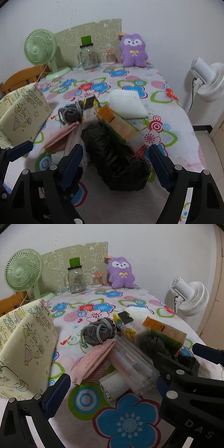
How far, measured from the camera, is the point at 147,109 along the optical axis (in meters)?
0.227

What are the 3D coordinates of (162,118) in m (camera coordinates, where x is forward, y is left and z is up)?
(0.201, -0.104, -0.012)

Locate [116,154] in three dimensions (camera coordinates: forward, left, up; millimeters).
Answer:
(117, -5, -49)

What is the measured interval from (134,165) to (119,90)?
7.24 inches

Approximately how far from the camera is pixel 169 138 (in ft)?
0.529

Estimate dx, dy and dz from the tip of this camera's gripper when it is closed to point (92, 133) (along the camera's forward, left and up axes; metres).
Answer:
(0.001, 0.030, 0.018)

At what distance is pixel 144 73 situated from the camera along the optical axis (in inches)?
15.62

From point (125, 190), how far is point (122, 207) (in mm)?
28

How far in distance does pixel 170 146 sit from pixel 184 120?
8.1cm

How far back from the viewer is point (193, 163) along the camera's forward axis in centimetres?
11.7

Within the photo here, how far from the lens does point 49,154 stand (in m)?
0.162

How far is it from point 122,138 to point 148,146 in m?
0.064

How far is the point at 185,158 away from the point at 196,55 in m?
0.726

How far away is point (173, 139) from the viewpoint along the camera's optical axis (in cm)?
15.9

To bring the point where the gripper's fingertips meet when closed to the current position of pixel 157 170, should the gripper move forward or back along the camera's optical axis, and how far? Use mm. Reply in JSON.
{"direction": "back", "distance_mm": 49}

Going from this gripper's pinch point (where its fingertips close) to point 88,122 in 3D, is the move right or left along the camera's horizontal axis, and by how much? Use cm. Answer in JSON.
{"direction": "left", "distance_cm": 4.0}

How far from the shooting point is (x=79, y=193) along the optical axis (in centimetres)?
10.9

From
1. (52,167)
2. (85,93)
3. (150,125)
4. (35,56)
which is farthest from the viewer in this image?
(35,56)

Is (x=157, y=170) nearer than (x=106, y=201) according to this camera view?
Yes

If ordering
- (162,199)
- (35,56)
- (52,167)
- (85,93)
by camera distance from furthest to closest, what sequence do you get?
(35,56)
(85,93)
(162,199)
(52,167)

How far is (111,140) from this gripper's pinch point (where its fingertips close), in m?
0.011

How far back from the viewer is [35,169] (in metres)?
0.137

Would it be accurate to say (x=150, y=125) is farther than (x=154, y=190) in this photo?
Yes

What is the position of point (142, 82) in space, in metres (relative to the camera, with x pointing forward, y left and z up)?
(0.335, -0.099, 0.100)

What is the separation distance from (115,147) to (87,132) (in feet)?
0.128

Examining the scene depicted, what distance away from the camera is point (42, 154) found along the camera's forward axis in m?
0.162

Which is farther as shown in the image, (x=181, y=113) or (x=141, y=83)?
(x=141, y=83)
